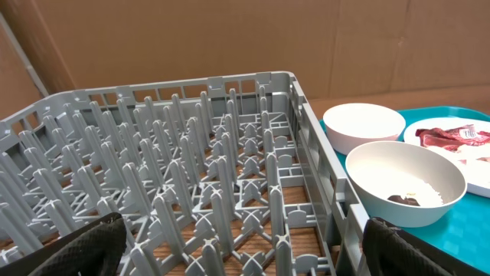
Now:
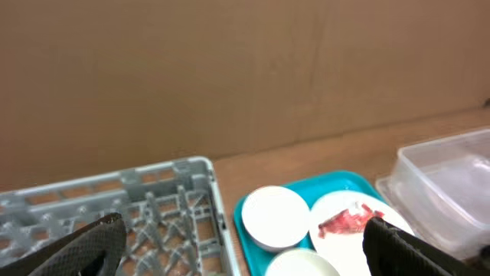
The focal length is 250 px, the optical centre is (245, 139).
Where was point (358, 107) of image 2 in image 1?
[470, 48]
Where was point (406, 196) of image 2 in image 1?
out of view
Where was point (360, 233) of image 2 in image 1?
[479, 151]
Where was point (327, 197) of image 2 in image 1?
[428, 119]
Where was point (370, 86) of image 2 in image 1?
out of view
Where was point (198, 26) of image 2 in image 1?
out of view
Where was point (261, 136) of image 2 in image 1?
[346, 77]
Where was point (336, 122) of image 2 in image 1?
[438, 67]
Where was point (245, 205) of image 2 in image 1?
[327, 112]
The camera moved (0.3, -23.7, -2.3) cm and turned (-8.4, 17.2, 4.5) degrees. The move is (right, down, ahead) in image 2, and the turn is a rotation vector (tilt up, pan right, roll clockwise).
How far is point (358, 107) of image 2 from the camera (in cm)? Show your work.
Same point in image 1: (470, 48)
Lens distortion: small
Without the rotation = (470, 48) rotated by (8.4, -17.2, -4.5) degrees = (362, 13)
Disparity in y = 13 - 107 = -94 px
Pixels from centre = 13 - 139 = -126 px
Depth = (focal length * move down - pixels from centre * move ahead) / disparity = (250 * (-23.7) - (-126) * (-2.3)) / (-94) = (-5925 - 289.8) / (-94) = -6214.8 / (-94) = 66.1 cm
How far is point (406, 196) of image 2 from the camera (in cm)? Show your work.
Same point in image 1: out of view, so can't triangulate
Depth by eye ≈ 49.8 cm
